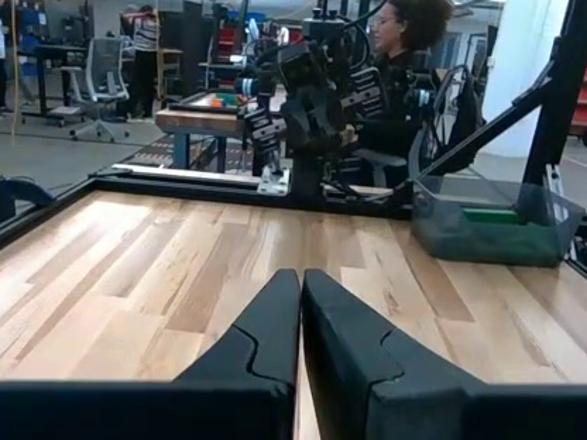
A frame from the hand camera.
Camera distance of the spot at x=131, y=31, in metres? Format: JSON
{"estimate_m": 4.856}
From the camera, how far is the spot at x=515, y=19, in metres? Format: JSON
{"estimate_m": 3.866}
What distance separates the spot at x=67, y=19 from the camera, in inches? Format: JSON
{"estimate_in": 186.9}
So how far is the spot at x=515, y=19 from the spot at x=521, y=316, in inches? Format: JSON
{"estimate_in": 162.2}
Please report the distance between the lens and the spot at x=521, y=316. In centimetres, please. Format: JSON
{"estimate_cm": 50.1}
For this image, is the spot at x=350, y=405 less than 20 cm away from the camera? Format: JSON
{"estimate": true}
